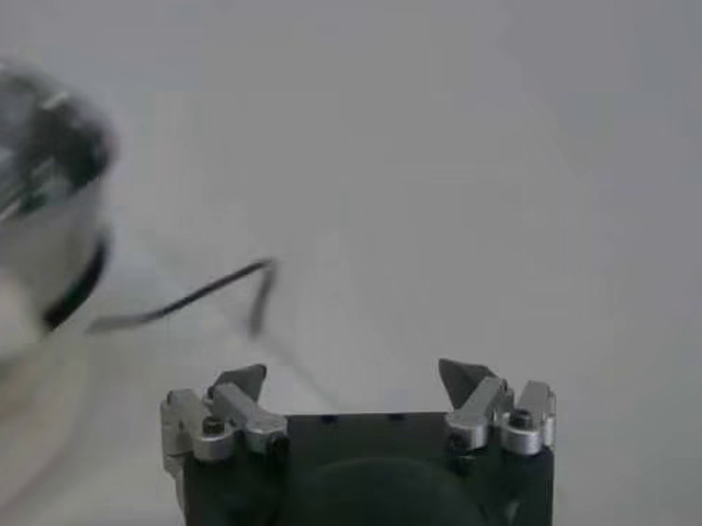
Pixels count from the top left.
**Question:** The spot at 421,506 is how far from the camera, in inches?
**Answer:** 4.6

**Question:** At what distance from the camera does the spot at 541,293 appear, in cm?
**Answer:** 33.8

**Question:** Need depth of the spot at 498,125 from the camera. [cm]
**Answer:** 32.8

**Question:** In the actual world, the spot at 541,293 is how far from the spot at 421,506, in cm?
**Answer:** 25.3

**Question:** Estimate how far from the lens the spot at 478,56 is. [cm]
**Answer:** 32.4

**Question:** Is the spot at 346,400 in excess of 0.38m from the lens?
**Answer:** yes

